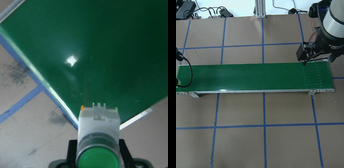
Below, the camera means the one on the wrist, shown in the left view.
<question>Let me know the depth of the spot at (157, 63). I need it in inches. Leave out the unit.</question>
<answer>6.7</answer>
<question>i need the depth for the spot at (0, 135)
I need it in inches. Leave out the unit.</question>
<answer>11.5</answer>
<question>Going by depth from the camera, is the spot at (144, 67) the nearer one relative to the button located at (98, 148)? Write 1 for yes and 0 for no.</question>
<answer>0</answer>
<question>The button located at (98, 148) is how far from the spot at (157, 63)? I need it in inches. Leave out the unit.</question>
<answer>4.1</answer>
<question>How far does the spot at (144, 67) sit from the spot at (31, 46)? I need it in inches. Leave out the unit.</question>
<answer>4.2</answer>
